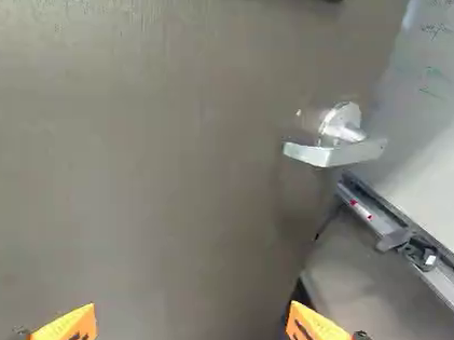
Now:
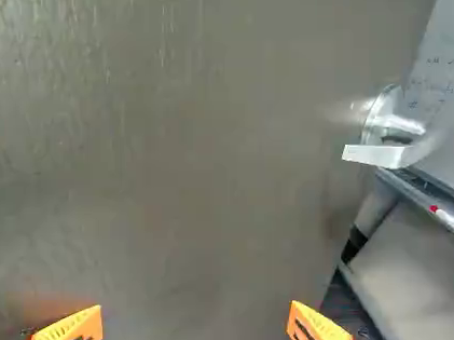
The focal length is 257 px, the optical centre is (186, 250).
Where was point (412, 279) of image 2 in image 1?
[346, 267]
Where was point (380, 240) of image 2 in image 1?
[326, 235]
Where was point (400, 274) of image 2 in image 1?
[338, 264]
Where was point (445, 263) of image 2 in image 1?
[369, 253]
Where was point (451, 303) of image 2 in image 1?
[370, 286]
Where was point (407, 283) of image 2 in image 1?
[342, 271]
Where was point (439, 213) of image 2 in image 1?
[357, 206]
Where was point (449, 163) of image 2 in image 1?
[370, 167]
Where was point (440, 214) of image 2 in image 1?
[358, 206]
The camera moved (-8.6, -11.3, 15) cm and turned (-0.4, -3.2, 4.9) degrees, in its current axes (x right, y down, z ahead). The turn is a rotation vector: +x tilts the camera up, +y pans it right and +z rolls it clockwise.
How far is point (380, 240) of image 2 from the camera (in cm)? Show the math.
Same point in image 1: (326, 235)
Lens distortion: small
Without the rotation = (326, 235) rotated by (0.4, 3.2, -4.9) degrees = (343, 220)
Parallax in x = 343 − 380 = -37 px
Pixels from centre = 343 − 186 = 157 px
Depth = (focal length × move right − pixels from centre × move ahead) / parallax = (257 × (-8.6) − 157 × 15) / (-37) = (-2210.2 − 2355) / (-37) = -4565.2 / (-37) = 123.4 cm
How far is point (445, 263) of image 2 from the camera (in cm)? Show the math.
Same point in image 1: (369, 253)
Lens distortion: too large to triangulate
Depth ≈ 90.5 cm
